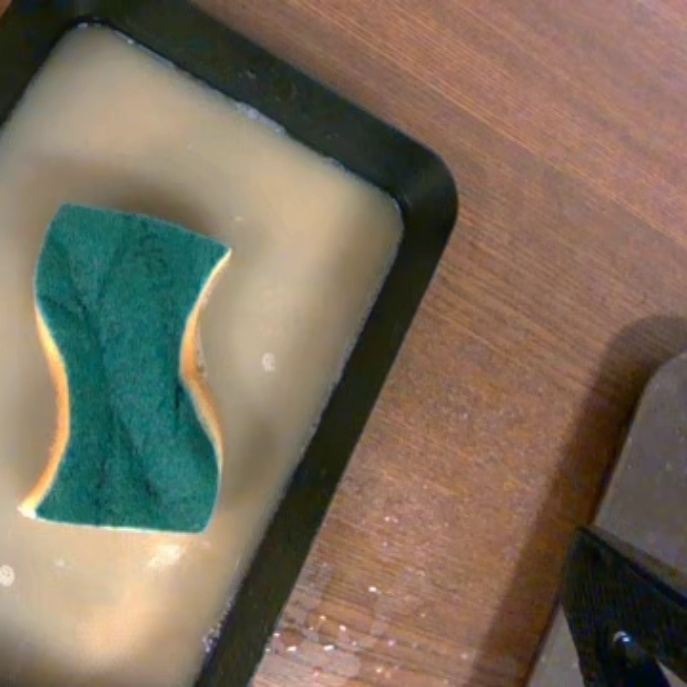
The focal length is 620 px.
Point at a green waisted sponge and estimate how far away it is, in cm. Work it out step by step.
Location: (126, 363)
Edges: (121, 527), (133, 214)
Span in pixels = √((133 - 121)² + (527 - 214)²) = 313 px
Actual span ≈ 11.3 cm
Depth = focal length · actual span / span in pixels = 620 · 11.3 / 313 = 22.4 cm
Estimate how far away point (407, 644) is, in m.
0.271
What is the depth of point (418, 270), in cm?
26.2
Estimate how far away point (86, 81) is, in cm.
26.6
